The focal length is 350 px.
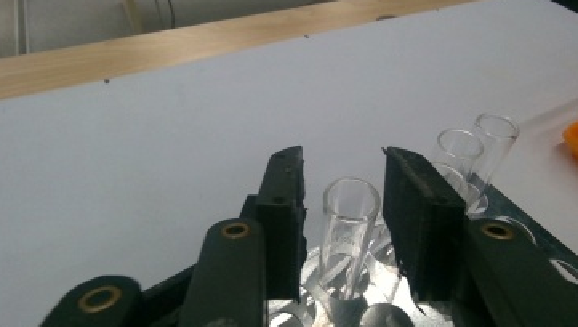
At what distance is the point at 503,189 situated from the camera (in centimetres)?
24.7

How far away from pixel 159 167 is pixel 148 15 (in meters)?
1.469

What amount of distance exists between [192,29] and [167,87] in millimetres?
137

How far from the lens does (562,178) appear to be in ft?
0.848

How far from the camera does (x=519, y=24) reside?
434mm

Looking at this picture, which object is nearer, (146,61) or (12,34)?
(146,61)

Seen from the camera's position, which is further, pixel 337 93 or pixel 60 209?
pixel 337 93

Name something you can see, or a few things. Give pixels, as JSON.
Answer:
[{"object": "rack", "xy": [529, 220]}]

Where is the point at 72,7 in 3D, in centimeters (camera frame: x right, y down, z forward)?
(-108.7, -78.8, 182.7)

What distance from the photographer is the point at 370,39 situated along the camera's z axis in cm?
38.3

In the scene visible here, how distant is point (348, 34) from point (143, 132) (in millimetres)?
244

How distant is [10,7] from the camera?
1.775m

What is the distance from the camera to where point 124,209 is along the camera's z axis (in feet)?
0.725

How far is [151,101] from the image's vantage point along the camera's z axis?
0.957 ft

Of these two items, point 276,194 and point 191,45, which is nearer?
point 276,194

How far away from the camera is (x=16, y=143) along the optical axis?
25.3 cm

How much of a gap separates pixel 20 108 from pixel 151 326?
288mm

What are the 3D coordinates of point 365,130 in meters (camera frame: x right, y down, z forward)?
(0.063, -0.027, 0.282)
